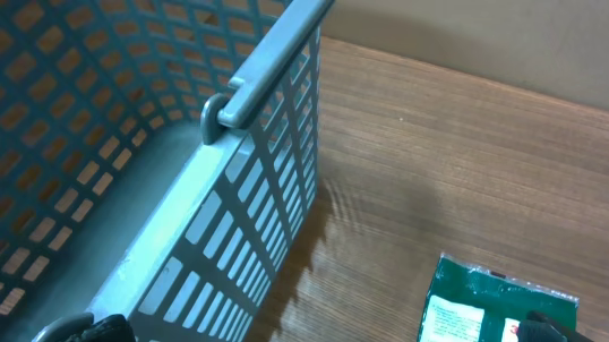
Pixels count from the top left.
Question: Which direction, right or left, would a camera pan that heads away from the green packet near (x=480, y=301)?
Answer: Left

Question: To look directly at the green packet near (x=480, y=301), should a person sharing the camera's viewpoint turn left or right?
Answer: Right

